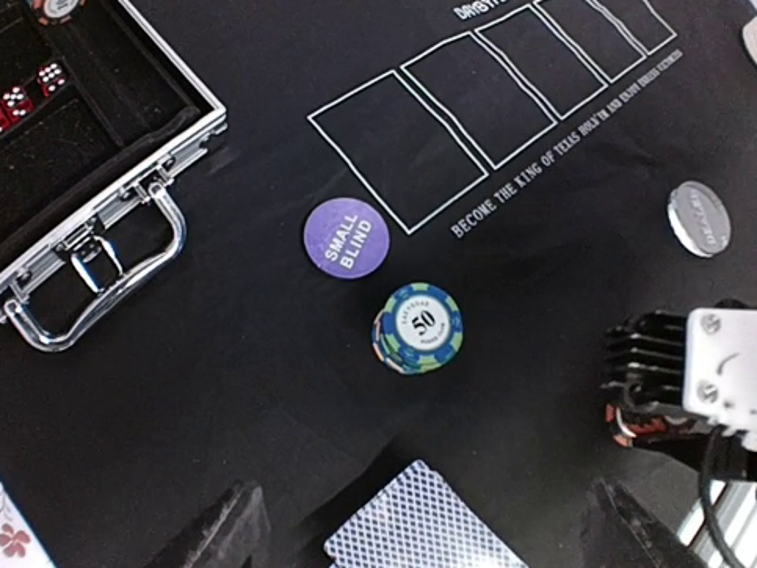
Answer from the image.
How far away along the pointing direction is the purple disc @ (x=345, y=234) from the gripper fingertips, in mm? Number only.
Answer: 200
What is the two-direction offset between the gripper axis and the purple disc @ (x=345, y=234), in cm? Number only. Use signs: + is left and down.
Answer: [+4.4, +3.5]
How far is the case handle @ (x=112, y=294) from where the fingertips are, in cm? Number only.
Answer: 21.2
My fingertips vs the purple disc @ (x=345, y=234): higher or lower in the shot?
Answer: lower
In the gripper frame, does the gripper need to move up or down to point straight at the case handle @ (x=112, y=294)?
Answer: down
